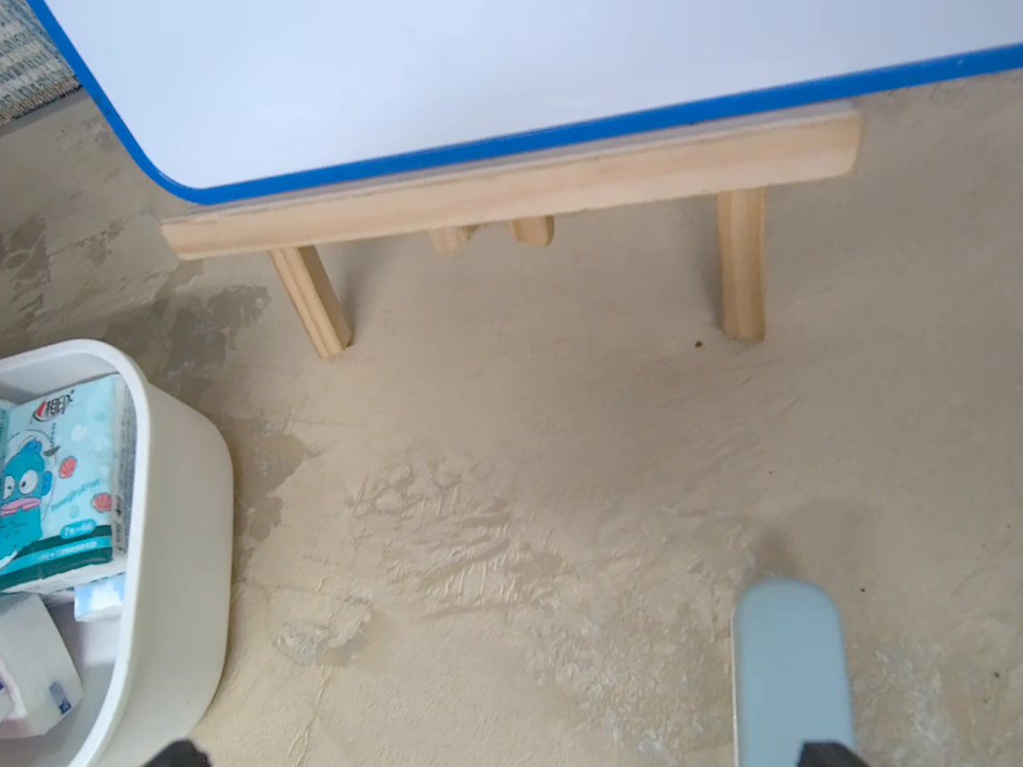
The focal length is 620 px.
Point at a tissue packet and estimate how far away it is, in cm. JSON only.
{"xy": [61, 528], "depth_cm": 23.9}
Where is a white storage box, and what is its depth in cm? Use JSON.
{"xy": [146, 658], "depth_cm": 21.8}
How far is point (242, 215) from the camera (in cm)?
21.2
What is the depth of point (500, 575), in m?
0.24
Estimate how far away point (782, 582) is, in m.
0.18
